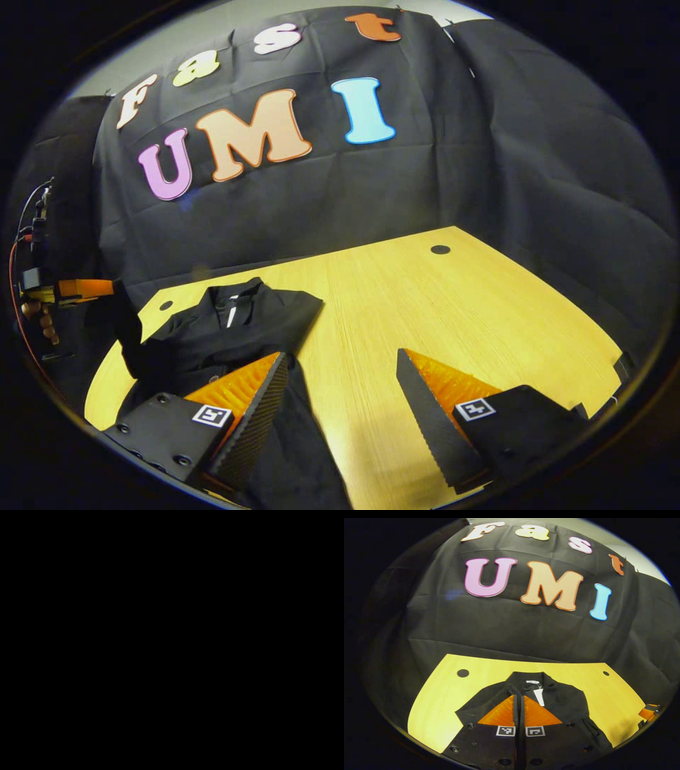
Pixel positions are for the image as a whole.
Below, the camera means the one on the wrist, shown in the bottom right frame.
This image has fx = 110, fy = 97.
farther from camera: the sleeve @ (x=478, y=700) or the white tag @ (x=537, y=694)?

the white tag

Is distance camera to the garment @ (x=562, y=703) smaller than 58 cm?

yes

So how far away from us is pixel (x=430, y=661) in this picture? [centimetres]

62.0 cm

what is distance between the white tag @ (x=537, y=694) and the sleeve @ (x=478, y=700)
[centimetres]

18.5 cm

